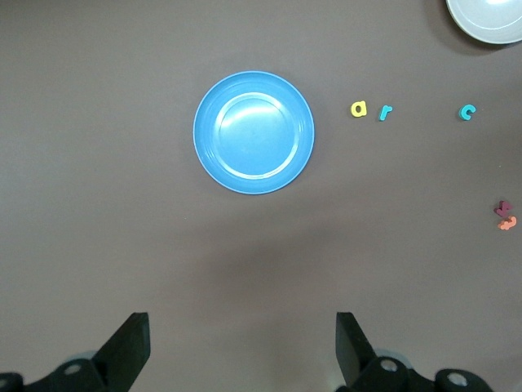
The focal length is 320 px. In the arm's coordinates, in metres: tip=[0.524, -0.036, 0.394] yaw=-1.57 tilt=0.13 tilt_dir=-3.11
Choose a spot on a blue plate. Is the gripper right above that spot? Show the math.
Blue plate: pixel (253, 122)
Going straight down, the gripper lands at: (256, 187)
Offset right in the image ≈ -0.003 m
Offset up in the image ≈ 0.109 m
Image right, in the arm's axes = (cos(yaw), sin(yaw)) = (cos(-1.57), sin(-1.57)) = (0.001, -1.000)
Image up, in the arm's axes = (-sin(yaw), cos(yaw)) = (1.000, 0.001)
Move = offset right × image right + offset up × image up = -0.003 × (0.001, -1.000) + 0.109 × (1.000, 0.001) = (0.109, 0.003) m
New position = tip + move = (0.524, -0.036) + (0.109, 0.003) = (0.633, -0.033) m
Distance to move = √(0.109² + 0.003²) = 0.109 m
Lined up (within 0.02 m)? 0.109 ≥ 0.02, so no
